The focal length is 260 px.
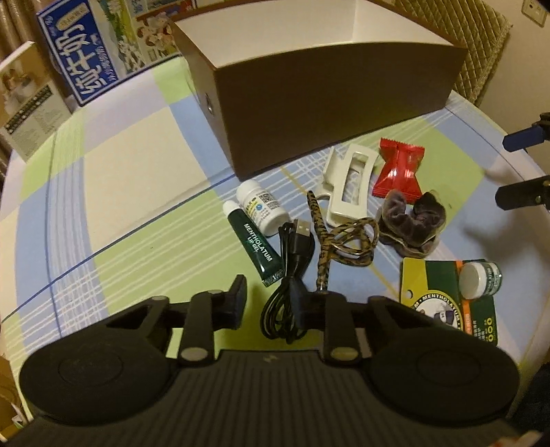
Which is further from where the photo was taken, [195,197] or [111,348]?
[195,197]

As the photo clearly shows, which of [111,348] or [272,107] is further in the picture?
[272,107]

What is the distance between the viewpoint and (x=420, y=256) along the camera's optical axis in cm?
19.1

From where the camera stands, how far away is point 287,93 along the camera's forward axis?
18.5cm

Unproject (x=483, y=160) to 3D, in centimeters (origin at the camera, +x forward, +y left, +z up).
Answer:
(25.4, -29.1, 7.9)

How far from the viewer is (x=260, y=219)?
0.667ft

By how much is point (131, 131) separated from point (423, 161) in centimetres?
37.7

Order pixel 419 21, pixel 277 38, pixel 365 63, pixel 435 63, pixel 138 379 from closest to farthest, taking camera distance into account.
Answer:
pixel 138 379 → pixel 365 63 → pixel 435 63 → pixel 419 21 → pixel 277 38

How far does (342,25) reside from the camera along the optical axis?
0.37 m

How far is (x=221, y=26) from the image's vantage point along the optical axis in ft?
0.99

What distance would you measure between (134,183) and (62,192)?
5.00 inches

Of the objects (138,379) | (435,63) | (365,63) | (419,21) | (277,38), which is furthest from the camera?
(277,38)

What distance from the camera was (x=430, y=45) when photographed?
0.614ft

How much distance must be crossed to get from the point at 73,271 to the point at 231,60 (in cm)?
37.9

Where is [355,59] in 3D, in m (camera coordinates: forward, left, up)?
(0.179, -0.072, 0.135)

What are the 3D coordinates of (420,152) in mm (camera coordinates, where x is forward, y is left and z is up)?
(233, -159, 70)

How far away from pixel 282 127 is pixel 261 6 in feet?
0.86

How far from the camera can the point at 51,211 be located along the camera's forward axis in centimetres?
24.3

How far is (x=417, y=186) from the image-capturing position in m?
0.22

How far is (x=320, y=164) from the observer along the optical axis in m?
0.26

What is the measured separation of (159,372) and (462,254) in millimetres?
257

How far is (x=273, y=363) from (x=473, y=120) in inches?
17.84

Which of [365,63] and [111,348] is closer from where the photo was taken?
[111,348]
